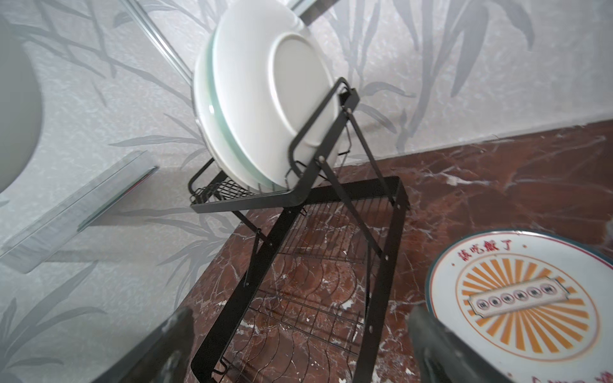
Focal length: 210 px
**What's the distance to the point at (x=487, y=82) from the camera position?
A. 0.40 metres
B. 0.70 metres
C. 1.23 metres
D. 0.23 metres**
A.

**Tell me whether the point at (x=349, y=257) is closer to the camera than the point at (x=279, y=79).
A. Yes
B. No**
B.

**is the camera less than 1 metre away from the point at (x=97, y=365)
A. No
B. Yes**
B.

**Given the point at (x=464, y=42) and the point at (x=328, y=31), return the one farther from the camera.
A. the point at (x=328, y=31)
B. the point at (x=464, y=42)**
A.

